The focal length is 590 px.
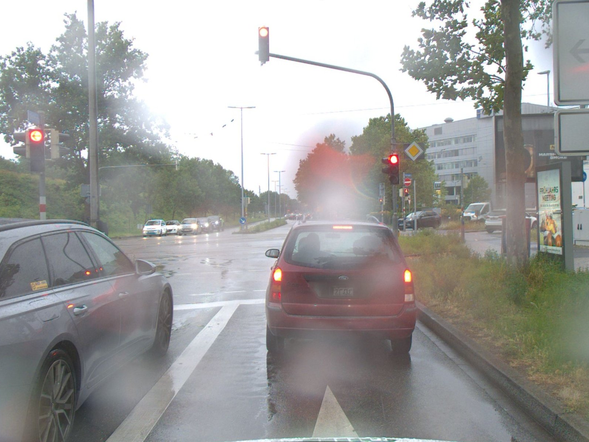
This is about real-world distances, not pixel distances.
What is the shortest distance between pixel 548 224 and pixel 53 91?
65.0 metres

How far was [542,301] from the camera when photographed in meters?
8.26

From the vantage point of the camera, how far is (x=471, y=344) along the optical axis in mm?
6709

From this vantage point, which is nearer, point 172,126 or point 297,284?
point 297,284

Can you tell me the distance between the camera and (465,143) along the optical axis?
716 centimetres

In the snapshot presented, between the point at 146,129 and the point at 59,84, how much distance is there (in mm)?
10276

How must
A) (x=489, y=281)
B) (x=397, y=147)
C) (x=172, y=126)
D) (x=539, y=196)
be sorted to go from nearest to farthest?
1. (x=539, y=196)
2. (x=489, y=281)
3. (x=397, y=147)
4. (x=172, y=126)

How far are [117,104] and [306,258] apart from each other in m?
61.7

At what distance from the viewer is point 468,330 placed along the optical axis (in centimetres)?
733

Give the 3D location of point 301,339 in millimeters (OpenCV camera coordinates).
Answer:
(70, 1163, 6154)

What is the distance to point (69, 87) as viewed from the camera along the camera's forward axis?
6040 cm

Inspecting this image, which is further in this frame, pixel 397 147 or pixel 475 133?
pixel 397 147

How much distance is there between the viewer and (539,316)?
6.95m

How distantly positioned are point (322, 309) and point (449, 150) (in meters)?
2.57

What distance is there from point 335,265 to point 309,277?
0.30 m

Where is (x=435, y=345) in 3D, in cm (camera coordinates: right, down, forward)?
(165, 139, 691)

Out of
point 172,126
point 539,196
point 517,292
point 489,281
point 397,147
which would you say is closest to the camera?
point 539,196

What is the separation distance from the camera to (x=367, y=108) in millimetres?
16578

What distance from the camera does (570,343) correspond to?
6140 mm

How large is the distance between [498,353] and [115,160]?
184ft

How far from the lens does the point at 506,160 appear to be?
6.93 m

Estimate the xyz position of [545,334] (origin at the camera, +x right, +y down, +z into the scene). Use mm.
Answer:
(2661, 1152, 6200)

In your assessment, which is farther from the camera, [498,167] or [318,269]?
[498,167]
